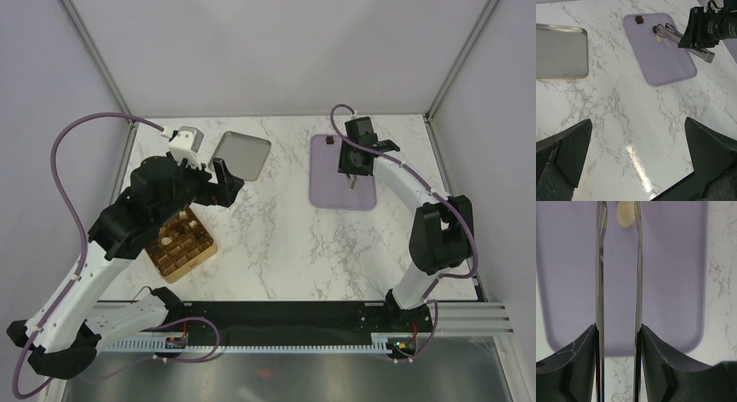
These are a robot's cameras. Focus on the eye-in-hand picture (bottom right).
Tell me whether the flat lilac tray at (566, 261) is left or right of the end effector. Left
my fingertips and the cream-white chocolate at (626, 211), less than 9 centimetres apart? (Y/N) N
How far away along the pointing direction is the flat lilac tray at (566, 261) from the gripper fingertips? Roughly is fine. About 12 centimetres
